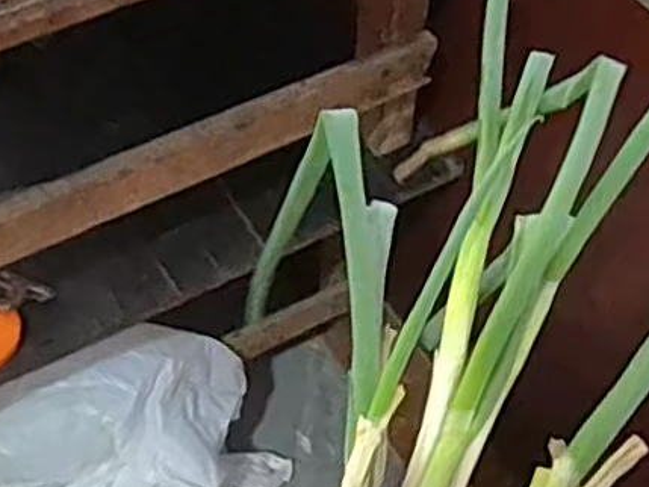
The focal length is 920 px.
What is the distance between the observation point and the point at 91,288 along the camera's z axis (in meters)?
0.64

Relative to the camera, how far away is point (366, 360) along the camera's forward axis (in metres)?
0.31

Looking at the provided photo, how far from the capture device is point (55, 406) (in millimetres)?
685

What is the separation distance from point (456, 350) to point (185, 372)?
46.8cm

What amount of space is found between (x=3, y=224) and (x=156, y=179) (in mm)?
96

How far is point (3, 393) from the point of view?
71.9 cm

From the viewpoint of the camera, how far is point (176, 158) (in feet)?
1.86

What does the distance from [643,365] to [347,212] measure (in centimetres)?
11.1

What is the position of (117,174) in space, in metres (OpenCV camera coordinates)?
(-0.126, -0.042, 0.551)

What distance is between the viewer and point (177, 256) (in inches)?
25.80

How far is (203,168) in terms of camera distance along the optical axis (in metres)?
0.59

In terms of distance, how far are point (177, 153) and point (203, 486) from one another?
11.47 inches

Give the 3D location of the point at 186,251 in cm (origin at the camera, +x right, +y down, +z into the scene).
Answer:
(-9.9, 0.5, 65.7)

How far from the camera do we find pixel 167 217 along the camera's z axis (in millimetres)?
666

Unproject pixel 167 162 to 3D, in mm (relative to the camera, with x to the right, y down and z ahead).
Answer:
(-98, -50, 564)

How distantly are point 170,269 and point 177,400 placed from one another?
0.14m

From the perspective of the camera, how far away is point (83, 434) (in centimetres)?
69.0

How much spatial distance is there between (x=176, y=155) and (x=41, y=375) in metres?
0.25
